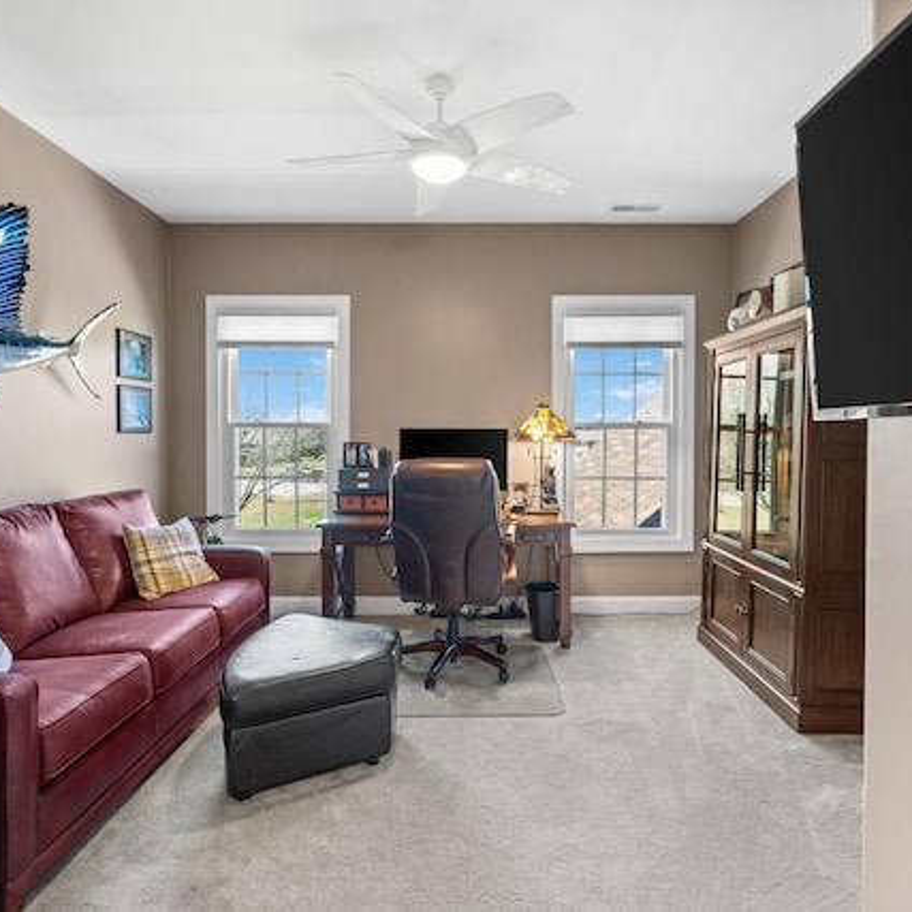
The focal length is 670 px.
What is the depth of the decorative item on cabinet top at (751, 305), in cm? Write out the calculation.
Edge pixels: (726, 318), (771, 298)
True size ≈ 26.1 cm
Apparent size = sqrt((771 - 726)^2 + (318 - 298)^2) = 49 px
Distance from the camera = focal length * true size / apparent size = 670 * 26.1 / 49 = 356.9 cm
